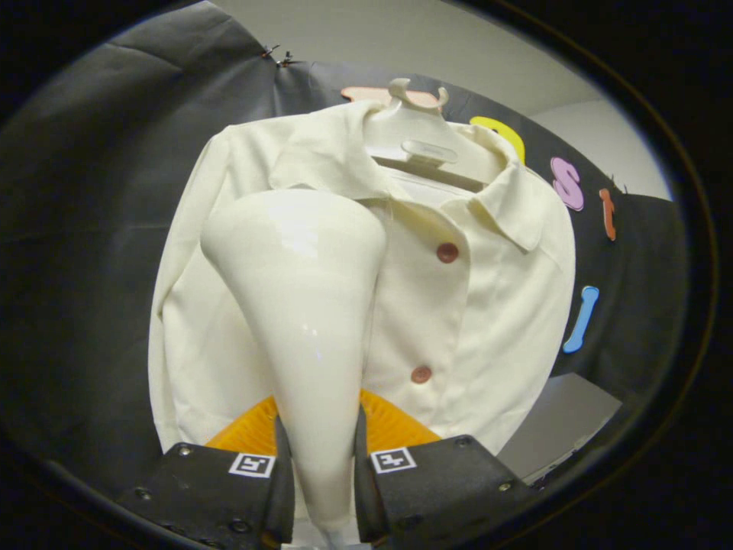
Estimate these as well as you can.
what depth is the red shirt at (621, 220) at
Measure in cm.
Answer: Can't see any red shirt
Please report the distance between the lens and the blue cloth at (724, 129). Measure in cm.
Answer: Not in the image
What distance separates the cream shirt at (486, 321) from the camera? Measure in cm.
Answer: 19.5
